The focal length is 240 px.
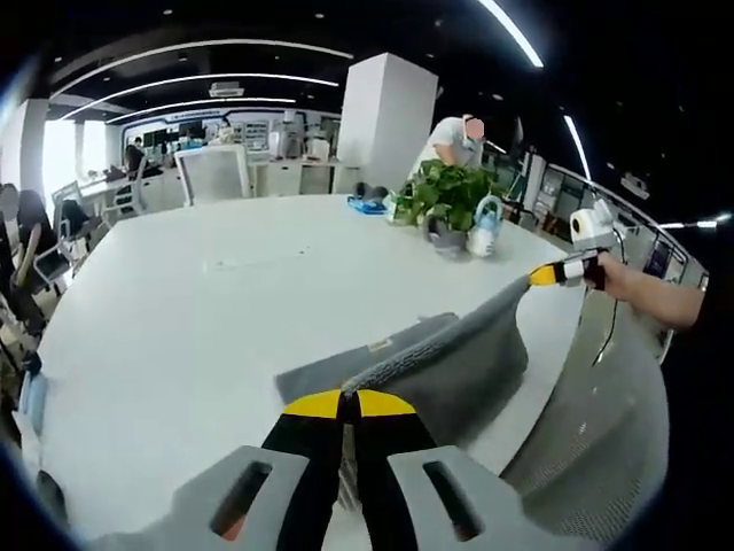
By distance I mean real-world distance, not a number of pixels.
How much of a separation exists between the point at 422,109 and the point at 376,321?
385.2 cm

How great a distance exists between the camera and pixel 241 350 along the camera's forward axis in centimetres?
30.3

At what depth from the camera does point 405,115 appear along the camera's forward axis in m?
2.926

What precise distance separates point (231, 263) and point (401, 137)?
343.6 cm

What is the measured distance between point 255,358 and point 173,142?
20.613ft

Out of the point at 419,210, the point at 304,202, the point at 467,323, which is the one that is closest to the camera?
the point at 467,323

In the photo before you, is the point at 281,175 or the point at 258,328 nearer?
the point at 258,328

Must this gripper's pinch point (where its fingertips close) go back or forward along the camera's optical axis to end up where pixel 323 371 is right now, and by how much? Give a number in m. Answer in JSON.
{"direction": "forward", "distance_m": 0.173}

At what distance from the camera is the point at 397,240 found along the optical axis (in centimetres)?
74.8

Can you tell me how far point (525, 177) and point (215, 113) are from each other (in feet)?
22.111

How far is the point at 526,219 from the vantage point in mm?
2517

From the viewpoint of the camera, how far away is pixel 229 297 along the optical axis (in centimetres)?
39.6

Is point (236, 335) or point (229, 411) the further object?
point (236, 335)

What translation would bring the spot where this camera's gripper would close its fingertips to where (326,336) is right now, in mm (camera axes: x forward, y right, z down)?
(233, -44, 36)

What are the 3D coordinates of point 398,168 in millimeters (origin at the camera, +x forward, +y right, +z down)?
(3338, 615, -1661)

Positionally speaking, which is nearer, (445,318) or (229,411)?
(229,411)

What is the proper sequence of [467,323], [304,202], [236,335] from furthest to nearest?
[304,202]
[236,335]
[467,323]

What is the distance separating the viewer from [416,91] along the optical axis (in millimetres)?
2773

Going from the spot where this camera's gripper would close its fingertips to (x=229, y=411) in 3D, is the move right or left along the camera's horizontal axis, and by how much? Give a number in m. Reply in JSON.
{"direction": "left", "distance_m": 0.144}

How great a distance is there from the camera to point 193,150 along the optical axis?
0.860 metres

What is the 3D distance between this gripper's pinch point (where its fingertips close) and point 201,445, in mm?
214

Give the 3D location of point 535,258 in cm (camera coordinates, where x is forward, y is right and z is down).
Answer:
(87.8, 80.0, -9.2)

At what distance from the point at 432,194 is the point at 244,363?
718 mm

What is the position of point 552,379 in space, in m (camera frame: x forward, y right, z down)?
(0.310, 0.358, 0.184)

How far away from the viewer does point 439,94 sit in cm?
320.6

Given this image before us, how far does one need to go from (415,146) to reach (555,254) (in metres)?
2.917

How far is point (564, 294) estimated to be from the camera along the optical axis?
625 millimetres
